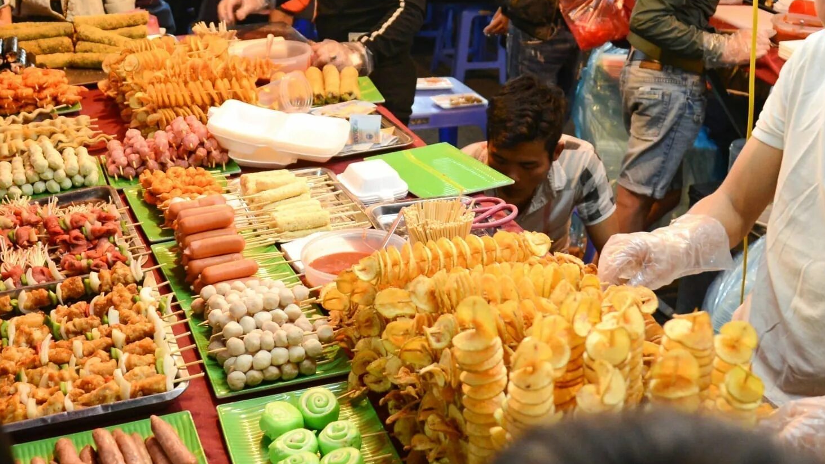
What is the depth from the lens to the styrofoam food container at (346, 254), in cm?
309.6
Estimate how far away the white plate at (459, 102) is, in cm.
604.3
